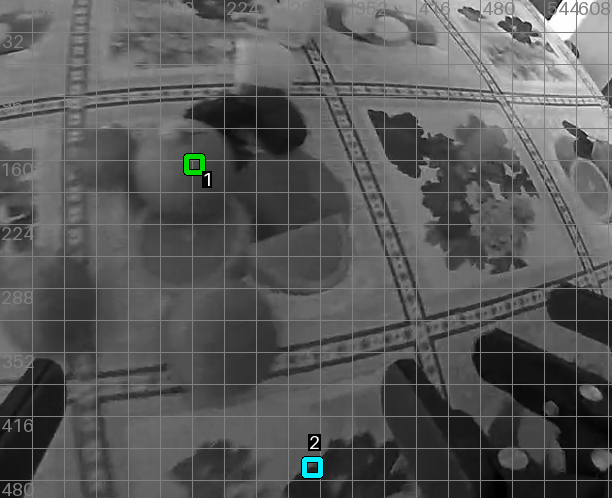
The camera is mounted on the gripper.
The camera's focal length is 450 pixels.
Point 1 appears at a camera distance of 0.14 metres.
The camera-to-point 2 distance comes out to 0.13 metres.
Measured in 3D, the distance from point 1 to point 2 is 0.11 metres.
